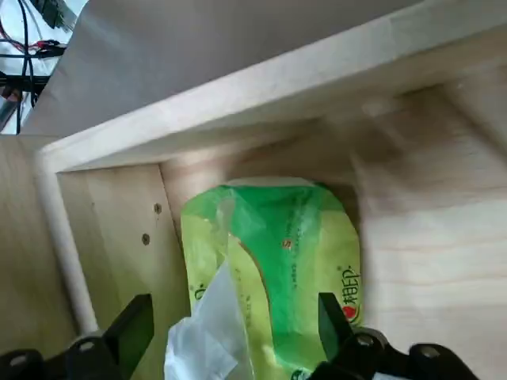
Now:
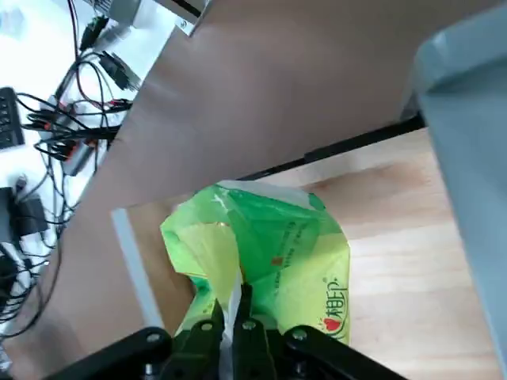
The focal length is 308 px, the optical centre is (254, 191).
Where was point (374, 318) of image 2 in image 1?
hidden
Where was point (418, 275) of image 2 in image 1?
[431, 285]
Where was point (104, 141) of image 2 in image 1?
[29, 95]
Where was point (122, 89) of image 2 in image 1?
[52, 27]
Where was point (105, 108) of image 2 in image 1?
[31, 52]
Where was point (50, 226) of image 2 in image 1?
out of view
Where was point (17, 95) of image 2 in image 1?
out of view
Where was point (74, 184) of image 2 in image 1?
out of view
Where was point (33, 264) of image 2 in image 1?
out of view
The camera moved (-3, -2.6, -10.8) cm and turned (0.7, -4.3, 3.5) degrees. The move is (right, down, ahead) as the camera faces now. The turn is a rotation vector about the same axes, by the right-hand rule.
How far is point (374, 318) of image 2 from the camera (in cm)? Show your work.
In image 1: hidden, so can't triangulate
Depth ≈ 30.1 cm
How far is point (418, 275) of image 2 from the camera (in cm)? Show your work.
In image 1: (431, 285)
Lens distortion: small
With the camera's turn undone = (431, 285) rotated by (-0.7, 4.3, -3.5) degrees = (470, 282)
Shift in x = 470 - 418 = 52 px
Pixels from centre = 470 - 254 = 216 px
Depth = (focal length · move right - pixels from centre · move ahead) / shift = (308 · (-3) - 216 · (-10.8)) / 52 = (-924 - (-2332.8)) / 52 = 1408.8 / 52 = 27.1 cm
